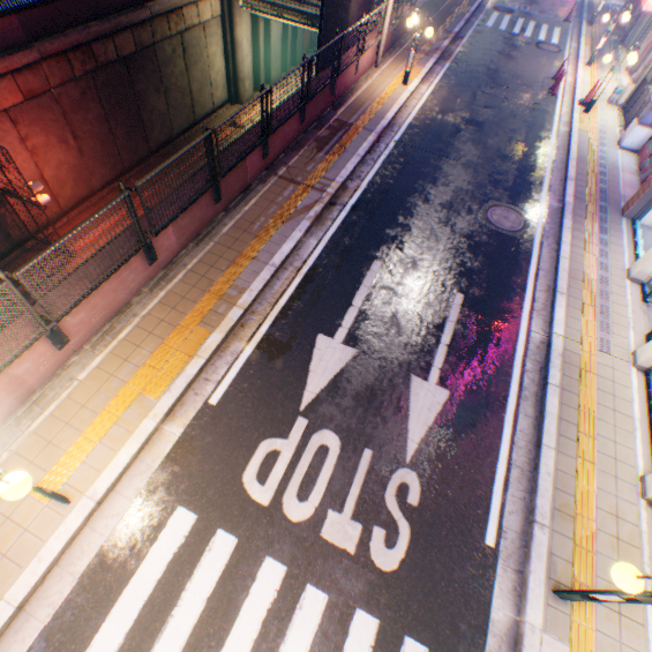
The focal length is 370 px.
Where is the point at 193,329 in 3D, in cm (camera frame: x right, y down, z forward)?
(-266, 7, 732)

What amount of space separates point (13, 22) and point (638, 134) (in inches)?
870

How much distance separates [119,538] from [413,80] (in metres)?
18.0

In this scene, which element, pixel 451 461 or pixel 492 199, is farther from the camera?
pixel 492 199

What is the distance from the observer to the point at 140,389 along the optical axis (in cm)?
648

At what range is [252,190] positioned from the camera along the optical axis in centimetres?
999

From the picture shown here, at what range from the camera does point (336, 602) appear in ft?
17.3

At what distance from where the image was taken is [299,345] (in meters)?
7.64

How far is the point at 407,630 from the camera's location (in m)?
5.21

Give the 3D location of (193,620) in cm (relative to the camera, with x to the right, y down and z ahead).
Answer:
(-180, 397, 498)

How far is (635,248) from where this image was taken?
33.9ft

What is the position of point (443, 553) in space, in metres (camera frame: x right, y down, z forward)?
(1.82, 3.52, 5.80)

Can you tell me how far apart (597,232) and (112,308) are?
41.5 ft

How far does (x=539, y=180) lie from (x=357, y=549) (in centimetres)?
1250

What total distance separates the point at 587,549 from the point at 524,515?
36.5 inches

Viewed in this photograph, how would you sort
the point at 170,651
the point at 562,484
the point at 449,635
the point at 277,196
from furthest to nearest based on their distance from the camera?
the point at 277,196, the point at 562,484, the point at 449,635, the point at 170,651

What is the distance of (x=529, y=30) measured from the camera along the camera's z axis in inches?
858

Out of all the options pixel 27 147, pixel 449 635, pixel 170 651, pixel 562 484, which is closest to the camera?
pixel 170 651

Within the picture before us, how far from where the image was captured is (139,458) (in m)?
6.02

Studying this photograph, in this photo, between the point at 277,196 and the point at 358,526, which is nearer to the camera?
the point at 358,526

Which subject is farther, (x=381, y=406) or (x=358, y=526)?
(x=381, y=406)

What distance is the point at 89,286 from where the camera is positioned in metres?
6.12

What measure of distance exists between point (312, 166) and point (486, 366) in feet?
24.5
